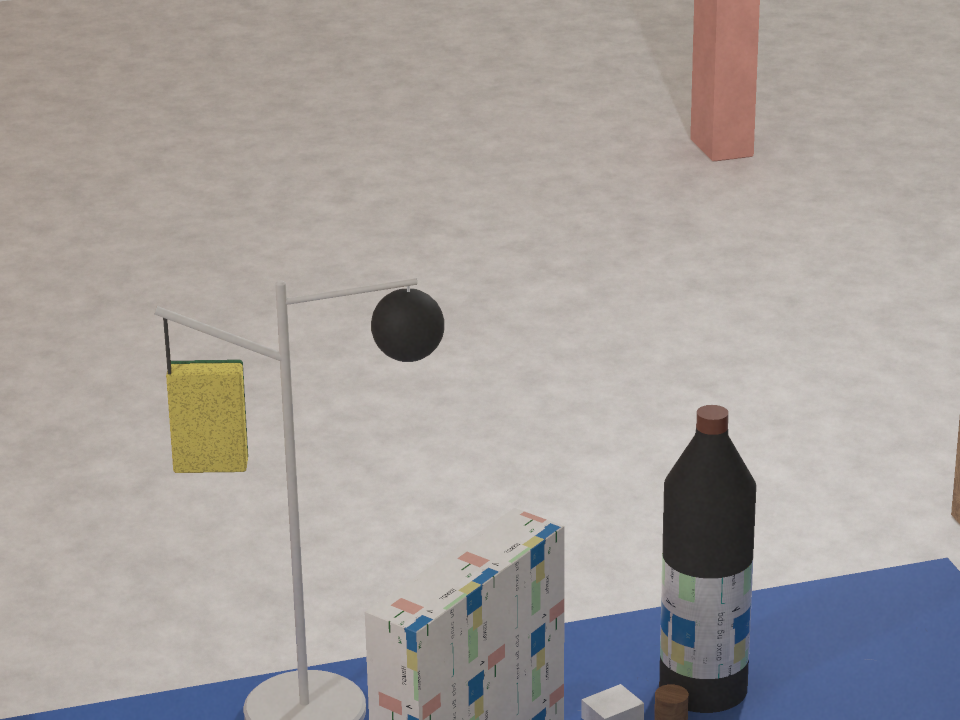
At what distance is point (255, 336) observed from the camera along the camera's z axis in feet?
14.765

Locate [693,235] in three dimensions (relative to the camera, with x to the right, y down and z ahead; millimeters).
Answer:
(436, -254, 4889)

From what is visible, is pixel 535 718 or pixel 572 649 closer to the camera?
pixel 535 718

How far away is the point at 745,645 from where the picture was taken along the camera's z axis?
2336 mm

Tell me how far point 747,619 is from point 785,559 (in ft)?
4.781

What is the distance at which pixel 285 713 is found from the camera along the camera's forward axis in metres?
2.332

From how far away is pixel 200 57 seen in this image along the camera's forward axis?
19.344 feet

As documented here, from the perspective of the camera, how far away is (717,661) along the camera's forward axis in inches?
91.36

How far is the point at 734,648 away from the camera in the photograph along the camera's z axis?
2.322m

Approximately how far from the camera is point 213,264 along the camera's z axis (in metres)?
4.795

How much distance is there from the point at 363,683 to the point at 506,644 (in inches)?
13.49

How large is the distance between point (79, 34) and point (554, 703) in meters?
4.176

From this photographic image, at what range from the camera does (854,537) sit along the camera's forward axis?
3.820 metres

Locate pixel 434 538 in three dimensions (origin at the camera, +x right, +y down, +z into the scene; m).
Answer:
(-0.073, 0.286, 3.836)

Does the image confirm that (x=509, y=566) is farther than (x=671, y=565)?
No

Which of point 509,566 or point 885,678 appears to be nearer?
point 509,566

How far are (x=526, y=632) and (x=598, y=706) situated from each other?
0.236 m
